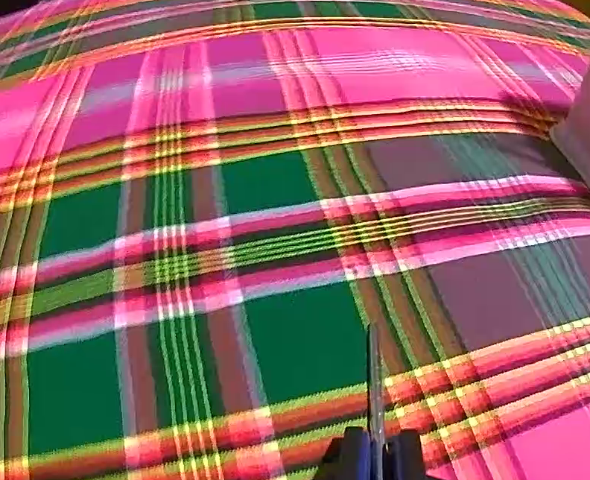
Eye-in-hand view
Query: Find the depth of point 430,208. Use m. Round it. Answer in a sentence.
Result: Point 430,208 lies at roughly 0.18 m from the camera.
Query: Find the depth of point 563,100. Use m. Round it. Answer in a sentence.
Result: Point 563,100 lies at roughly 0.27 m from the camera.
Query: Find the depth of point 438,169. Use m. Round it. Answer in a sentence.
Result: Point 438,169 lies at roughly 0.20 m from the camera.
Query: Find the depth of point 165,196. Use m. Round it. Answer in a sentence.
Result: Point 165,196 lies at roughly 0.18 m from the camera.
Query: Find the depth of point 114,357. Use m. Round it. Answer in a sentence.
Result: Point 114,357 lies at roughly 0.14 m from the camera.
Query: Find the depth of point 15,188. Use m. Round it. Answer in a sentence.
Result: Point 15,188 lies at roughly 0.19 m from the camera.
